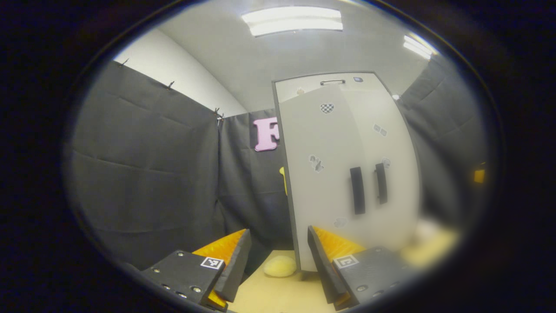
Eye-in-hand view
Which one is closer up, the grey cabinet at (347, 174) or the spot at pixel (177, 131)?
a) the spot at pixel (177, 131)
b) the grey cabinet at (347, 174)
b
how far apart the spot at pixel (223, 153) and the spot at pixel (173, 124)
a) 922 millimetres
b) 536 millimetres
b
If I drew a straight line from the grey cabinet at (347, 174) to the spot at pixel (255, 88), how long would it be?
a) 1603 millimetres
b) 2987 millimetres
b
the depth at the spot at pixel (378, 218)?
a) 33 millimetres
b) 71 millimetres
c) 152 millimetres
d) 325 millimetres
d
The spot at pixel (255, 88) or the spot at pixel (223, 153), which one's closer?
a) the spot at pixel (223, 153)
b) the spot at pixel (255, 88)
a
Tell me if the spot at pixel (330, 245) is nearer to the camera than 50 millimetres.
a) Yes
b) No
b
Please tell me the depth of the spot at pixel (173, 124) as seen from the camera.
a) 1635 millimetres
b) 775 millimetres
b
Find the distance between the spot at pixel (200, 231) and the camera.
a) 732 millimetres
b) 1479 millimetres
a
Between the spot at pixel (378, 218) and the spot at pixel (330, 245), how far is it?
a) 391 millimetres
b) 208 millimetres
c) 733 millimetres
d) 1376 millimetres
a
